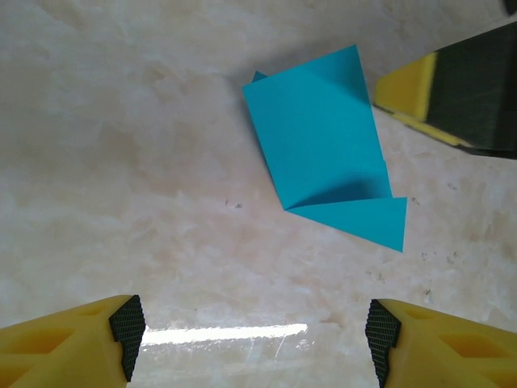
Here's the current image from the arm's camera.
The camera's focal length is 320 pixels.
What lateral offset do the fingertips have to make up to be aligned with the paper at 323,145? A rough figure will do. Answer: right: 5 cm
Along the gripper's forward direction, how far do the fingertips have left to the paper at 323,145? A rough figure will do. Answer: ~17 cm
